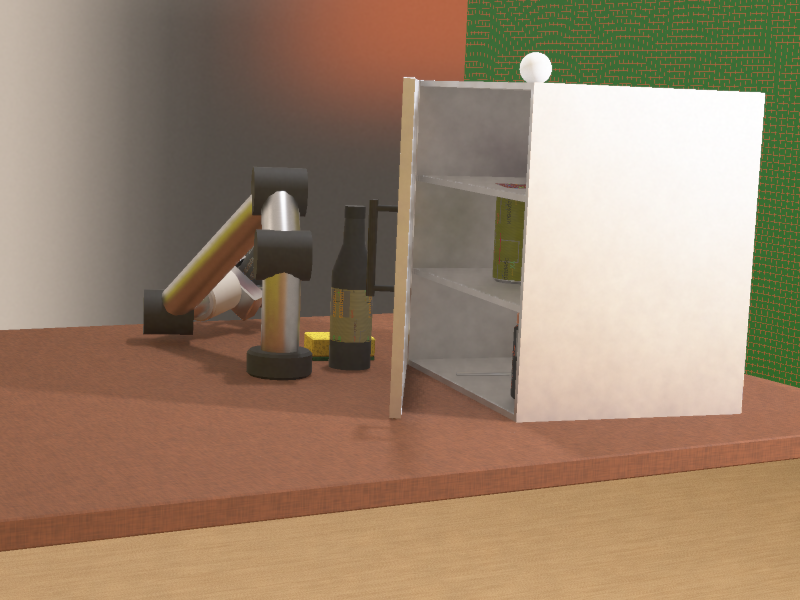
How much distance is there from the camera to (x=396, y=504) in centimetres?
155.6

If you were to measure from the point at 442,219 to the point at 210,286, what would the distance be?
0.357 metres

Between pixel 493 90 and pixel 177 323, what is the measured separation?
58.6cm

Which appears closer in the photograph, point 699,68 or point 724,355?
point 724,355

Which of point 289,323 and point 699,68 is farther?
point 699,68

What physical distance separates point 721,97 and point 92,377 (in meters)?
0.893

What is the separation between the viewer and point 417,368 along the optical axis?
216.4 cm

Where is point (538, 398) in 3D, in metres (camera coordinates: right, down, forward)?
(0.170, 0.121, 1.846)

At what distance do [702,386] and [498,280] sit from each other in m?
0.314

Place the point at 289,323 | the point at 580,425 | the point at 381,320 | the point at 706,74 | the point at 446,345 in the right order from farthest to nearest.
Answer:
the point at 706,74
the point at 381,320
the point at 446,345
the point at 289,323
the point at 580,425

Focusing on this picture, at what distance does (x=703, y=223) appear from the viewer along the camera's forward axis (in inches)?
74.38

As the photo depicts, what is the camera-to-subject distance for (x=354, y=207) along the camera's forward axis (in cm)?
211.9

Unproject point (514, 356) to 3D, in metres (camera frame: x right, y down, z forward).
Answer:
(0.146, 0.072, 1.917)

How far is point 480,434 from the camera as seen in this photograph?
176.7 cm

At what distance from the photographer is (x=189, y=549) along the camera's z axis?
14.027 feet

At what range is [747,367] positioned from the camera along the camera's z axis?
239.68 inches

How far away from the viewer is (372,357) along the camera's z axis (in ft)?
7.284
